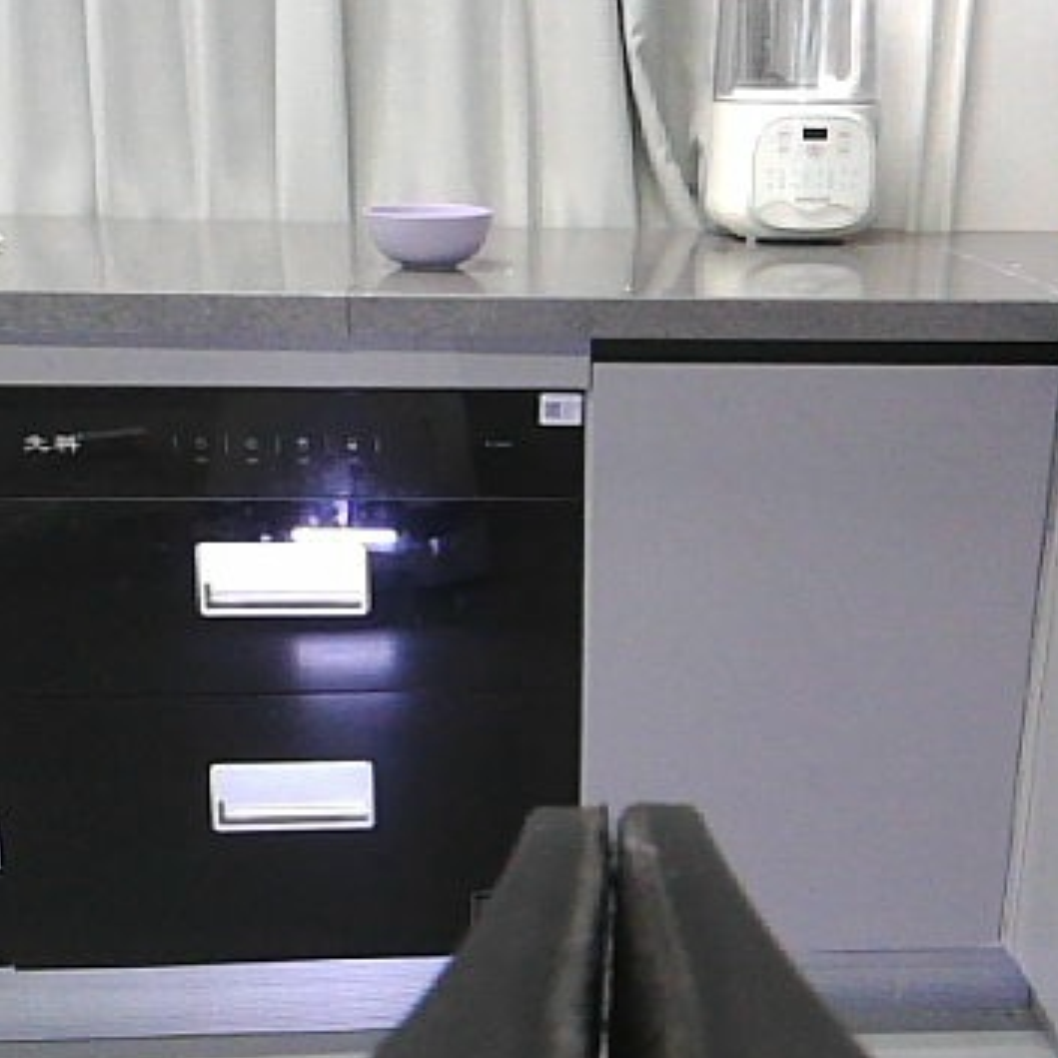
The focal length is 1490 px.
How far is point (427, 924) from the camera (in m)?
1.560
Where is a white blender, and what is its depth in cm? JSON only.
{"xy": [792, 97], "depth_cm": 171.2}
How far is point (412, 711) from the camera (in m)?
1.475
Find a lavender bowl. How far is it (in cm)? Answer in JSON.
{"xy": [433, 232], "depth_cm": 152.1}
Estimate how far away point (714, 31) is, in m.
1.829
